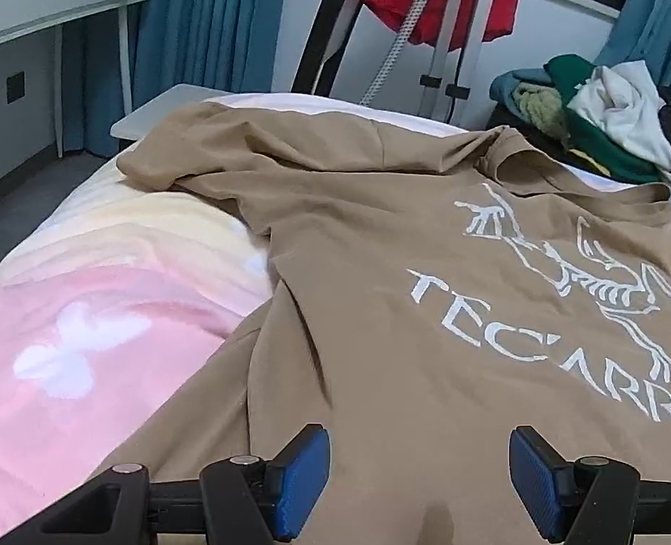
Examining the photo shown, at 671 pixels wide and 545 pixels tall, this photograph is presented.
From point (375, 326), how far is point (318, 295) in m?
0.037

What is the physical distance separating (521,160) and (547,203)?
59 mm

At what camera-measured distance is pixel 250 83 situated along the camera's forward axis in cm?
182.7

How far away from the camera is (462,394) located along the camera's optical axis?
0.919 feet

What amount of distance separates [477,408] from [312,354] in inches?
3.64

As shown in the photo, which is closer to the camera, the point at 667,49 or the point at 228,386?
the point at 228,386

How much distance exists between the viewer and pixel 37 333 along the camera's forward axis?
0.283m

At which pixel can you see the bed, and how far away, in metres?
(78, 311), 0.297 metres

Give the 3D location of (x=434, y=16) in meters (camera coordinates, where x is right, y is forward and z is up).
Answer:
(0.228, 1.243, 0.653)

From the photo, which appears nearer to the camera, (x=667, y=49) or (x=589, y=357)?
(x=589, y=357)

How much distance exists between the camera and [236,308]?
1.043 ft

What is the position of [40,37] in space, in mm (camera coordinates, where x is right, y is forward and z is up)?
(-1141, 1671, 883)

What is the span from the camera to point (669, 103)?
4.045 ft

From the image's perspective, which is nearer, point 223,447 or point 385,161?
point 223,447

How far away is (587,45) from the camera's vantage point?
1535 millimetres

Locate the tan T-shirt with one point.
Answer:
(488, 326)

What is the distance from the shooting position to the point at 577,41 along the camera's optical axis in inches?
60.46

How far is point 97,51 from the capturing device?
181.0 cm

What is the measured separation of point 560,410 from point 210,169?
307 millimetres
